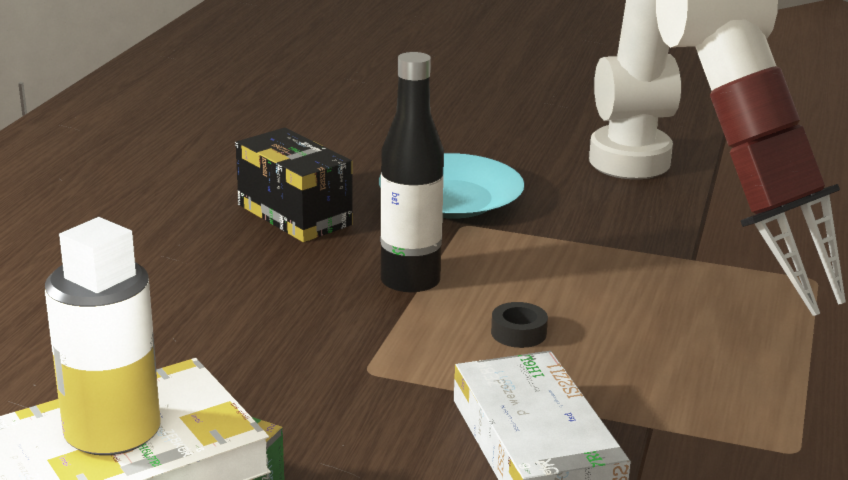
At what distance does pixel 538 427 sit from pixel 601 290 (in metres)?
0.307

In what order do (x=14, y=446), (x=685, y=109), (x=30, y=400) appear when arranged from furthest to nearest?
(x=685, y=109) → (x=30, y=400) → (x=14, y=446)

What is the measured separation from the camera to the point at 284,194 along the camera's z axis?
1400 mm

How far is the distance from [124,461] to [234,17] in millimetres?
1300

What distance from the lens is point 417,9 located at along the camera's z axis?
84.51 inches

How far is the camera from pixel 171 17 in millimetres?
3555

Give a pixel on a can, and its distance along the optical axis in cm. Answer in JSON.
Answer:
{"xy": [104, 363], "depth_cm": 86.1}

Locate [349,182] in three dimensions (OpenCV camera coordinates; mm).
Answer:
(-79, -61, 1414)

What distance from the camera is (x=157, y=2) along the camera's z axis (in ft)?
11.538

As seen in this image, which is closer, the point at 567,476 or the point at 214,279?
the point at 567,476

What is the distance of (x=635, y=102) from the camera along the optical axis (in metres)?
1.526

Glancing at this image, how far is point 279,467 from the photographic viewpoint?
3.268 ft

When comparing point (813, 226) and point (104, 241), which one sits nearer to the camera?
point (104, 241)

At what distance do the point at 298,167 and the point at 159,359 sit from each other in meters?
0.287

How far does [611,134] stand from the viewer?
1574mm

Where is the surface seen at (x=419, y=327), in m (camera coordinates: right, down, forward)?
(-0.004, 0.082, 1.248)

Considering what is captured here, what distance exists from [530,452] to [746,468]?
4.763 feet

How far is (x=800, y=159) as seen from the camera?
113.0cm
